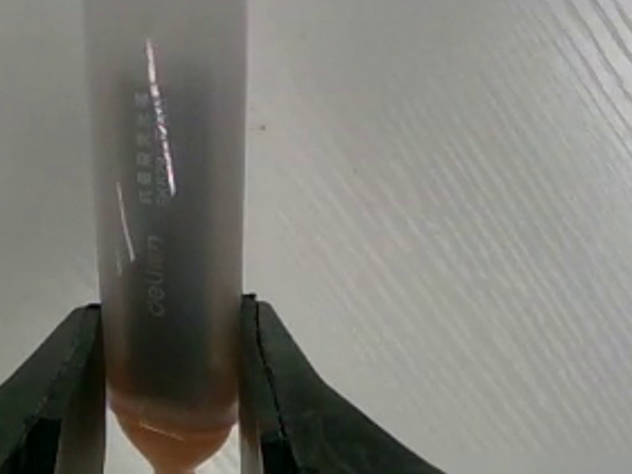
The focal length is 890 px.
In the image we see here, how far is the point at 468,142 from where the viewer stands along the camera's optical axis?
9.58 inches

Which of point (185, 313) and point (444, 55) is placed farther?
point (444, 55)

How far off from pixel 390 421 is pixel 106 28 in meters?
0.17

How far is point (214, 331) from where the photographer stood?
136mm

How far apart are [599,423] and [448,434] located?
4.1 centimetres

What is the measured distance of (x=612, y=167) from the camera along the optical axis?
24.1cm

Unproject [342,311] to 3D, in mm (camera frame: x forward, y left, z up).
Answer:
(256, -7, -21)

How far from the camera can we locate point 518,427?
0.848ft

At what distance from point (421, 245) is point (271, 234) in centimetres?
4.2

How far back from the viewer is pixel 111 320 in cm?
13.6

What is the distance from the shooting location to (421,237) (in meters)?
0.25

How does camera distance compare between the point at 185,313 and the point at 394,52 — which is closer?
the point at 185,313

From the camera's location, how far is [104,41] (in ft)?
0.40

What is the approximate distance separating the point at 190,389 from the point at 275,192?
4.75 inches

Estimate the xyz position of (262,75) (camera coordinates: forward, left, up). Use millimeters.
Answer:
(243, 15, 44)

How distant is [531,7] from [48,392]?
17.7cm

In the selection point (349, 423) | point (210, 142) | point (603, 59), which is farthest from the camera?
point (603, 59)

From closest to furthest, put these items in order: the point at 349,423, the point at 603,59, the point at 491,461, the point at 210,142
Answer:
the point at 349,423, the point at 210,142, the point at 603,59, the point at 491,461

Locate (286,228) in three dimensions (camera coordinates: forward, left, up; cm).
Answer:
(25.2, 0.9, 0.3)

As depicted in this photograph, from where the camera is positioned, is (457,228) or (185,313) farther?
(457,228)

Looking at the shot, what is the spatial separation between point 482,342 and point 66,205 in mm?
125

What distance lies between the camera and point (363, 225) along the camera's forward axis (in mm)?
250

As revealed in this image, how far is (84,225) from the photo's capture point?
25.7cm
